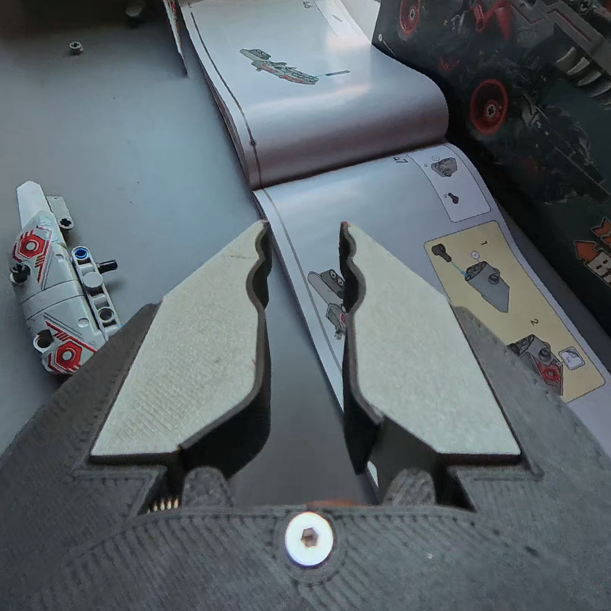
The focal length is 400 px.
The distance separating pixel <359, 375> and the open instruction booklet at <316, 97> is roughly 19.5 centimeters.
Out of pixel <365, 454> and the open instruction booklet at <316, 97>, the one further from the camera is the open instruction booklet at <316, 97>.
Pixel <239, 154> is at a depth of 22.0 centimeters.
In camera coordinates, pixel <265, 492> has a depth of 16.5 centimeters.
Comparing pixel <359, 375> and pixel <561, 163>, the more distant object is pixel <561, 163>.
